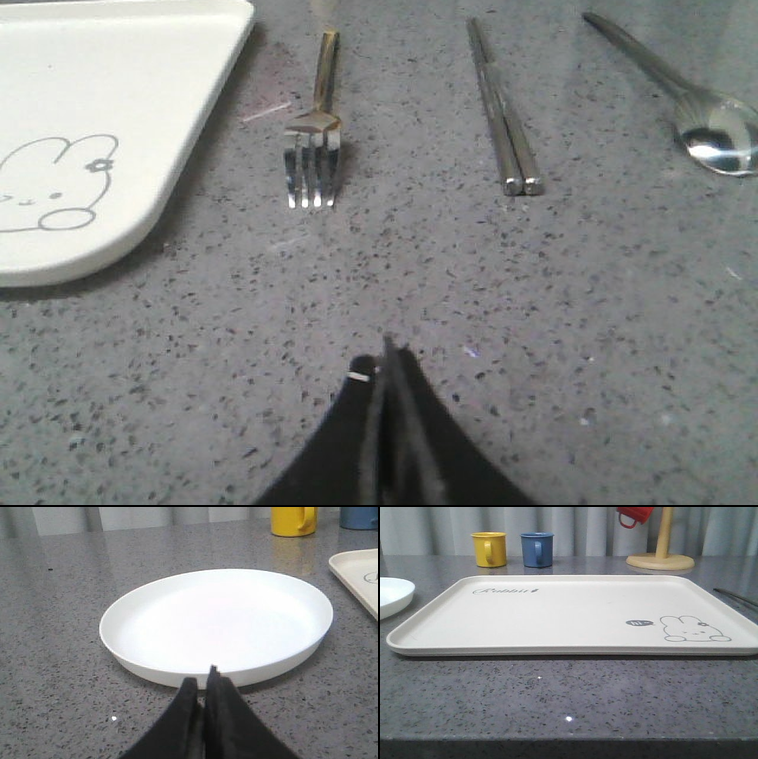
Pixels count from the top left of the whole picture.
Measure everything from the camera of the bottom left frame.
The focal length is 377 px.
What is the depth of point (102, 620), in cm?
30.0
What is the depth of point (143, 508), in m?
0.689
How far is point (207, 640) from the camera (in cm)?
30.0
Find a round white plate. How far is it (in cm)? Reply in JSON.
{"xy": [215, 623], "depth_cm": 32.6}
